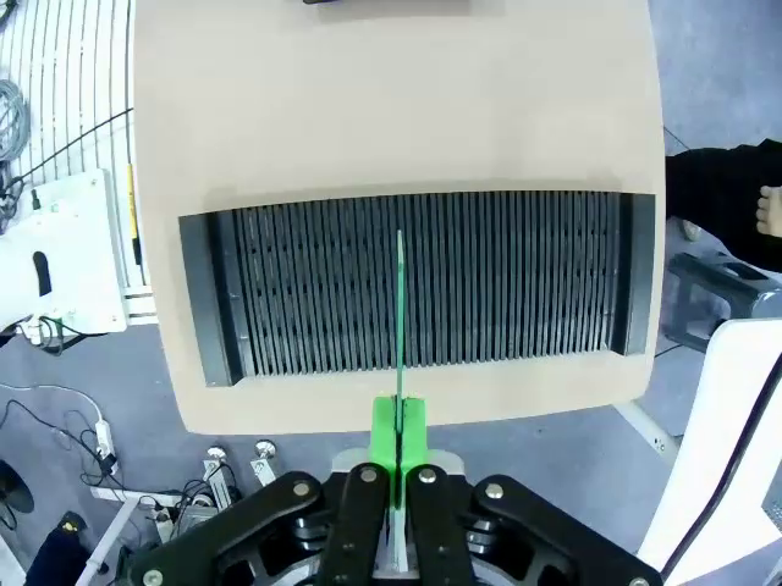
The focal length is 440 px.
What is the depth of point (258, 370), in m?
0.449
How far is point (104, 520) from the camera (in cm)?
160.9
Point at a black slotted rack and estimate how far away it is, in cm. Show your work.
Location: (527, 282)
Endpoints: (415, 194), (428, 367)
Apparent size = sqrt((428 - 415)**2 + (367 - 194)**2) = 173 px
True size ~ 17.7 cm
Distance = focal length * true size / apparent size = 440 * 17.7 / 173 = 45.0 cm
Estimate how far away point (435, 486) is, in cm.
9.8
